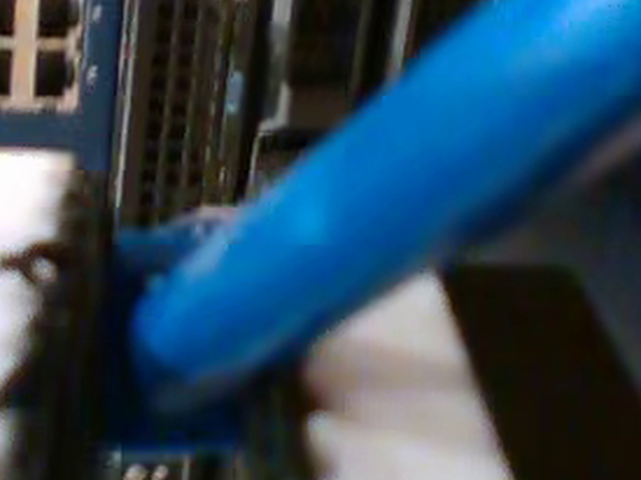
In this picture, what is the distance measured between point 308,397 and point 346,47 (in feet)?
0.826

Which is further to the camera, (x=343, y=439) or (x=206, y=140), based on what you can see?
(x=206, y=140)

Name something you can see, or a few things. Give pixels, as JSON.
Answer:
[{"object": "cable", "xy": [548, 45]}]

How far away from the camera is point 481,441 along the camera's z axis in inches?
2.96

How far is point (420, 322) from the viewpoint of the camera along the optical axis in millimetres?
87

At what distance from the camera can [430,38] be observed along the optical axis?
329 mm

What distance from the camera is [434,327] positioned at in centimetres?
8.6

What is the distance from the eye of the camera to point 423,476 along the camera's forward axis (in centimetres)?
7.2

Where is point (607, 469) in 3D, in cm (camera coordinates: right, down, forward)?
(1.4, 1.2, 7.4)

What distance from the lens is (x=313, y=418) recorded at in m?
0.076

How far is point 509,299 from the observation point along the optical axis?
9.1cm

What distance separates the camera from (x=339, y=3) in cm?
31.9

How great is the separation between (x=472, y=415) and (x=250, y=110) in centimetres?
25.4

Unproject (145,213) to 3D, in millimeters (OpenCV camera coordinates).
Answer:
(-41, -6, 329)

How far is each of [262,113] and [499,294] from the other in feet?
0.791

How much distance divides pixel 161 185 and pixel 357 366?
0.250 m
